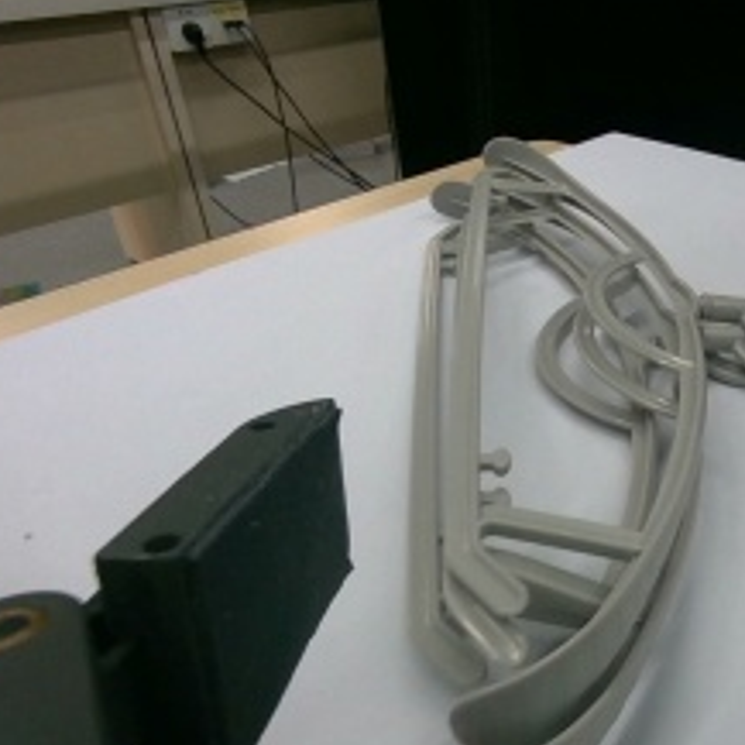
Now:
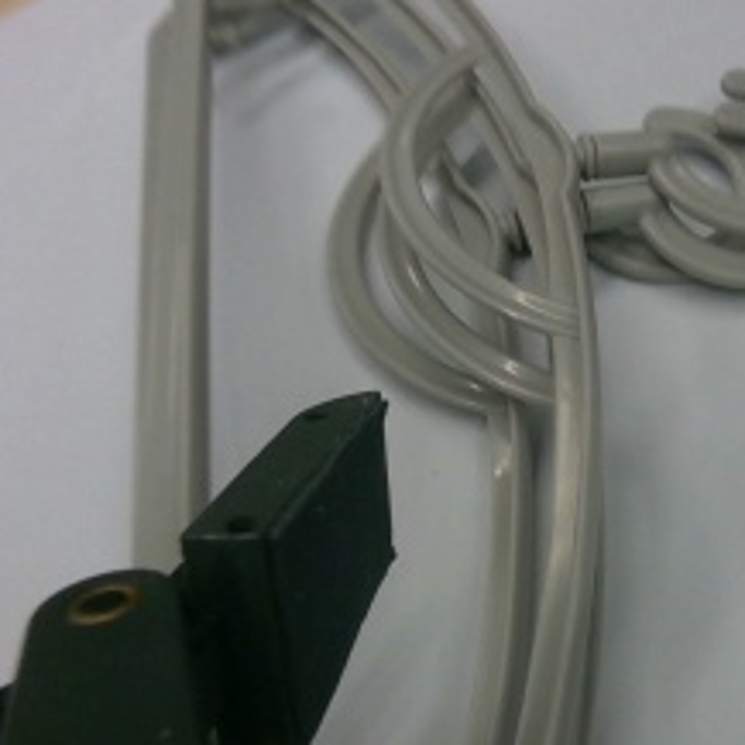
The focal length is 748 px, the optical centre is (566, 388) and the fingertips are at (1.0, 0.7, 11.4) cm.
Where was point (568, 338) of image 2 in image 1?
[688, 376]
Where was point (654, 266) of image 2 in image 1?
[741, 375]
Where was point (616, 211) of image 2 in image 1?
[719, 338]
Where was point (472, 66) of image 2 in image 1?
[635, 263]
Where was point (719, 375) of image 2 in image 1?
out of view
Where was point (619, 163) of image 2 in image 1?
[723, 312]
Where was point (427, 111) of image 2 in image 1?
[607, 278]
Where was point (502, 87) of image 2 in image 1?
[654, 272]
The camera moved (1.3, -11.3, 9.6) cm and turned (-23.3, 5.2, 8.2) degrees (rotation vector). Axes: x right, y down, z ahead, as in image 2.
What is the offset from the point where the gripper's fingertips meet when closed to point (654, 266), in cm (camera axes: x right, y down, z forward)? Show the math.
Same point in image 1: (741, 375)
Lens distortion: small
Corrected for the turn = (741, 375) rotated by (23.3, -5.2, -8.2) degrees = (657, 31)
Parallax in y = 31 - 266 = -235 px
Pixels from centre = 31 - 388 = -357 px
Depth = (focal length * move down - pixels from centre * move ahead) / parallax = (748 * (-11.3) - (-357) * 9.6) / (-235) = (-8452.4 - (-3427.2)) / (-235) = -5025.2 / (-235) = 21.4 cm
Right of the camera = (x - centre x) * depth / focal length = (654 - 566) * 21.4 / 748 = 2.5 cm
Down from the camera = (y - centre y) * depth / focal length = (266 - 388) * 21.4 / 748 = -3.5 cm
Offset = (right, down, depth) - fingertips = (2.5, -3.5, 21.4) - (1.0, 0.7, 11.4) = (1.5, -4.2, 10.0) cm
Would closing now pinch that exact spot? no
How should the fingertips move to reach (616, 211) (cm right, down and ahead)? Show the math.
Same point in image 1: (719, 338)
Lens distortion: small
Corrected for the turn = (719, 338) rotated by (23.3, -5.2, -8.2) degrees = (630, -11)
Parallax in y = -11 - 211 = -222 px
Pixels from centre = -11 - 388 = -399 px
Depth = (focal length * move down - pixels from centre * move ahead) / parallax = (748 * (-11.3) - (-399) * 9.6) / (-222) = (-8452.4 - (-3830.4)) / (-222) = -4622 / (-222) = 20.8 cm
Right of the camera = (x - centre x) * depth / focal length = (616 - 566) * 20.8 / 748 = 1.4 cm
Down from the camera = (y - centre y) * depth / focal length = (211 - 388) * 20.8 / 748 = -4.9 cm
Offset = (right, down, depth) - fingertips = (1.4, -4.9, 20.8) - (1.0, 0.7, 11.4) = (0.4, -5.6, 9.4) cm
Would closing now pinch that exact spot? no
